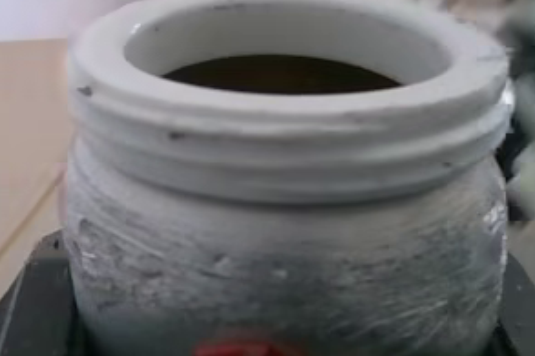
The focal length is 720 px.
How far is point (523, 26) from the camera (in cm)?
32.1
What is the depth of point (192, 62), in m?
0.074
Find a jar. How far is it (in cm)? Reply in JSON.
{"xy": [283, 187], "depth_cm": 5.5}
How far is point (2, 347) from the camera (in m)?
0.066
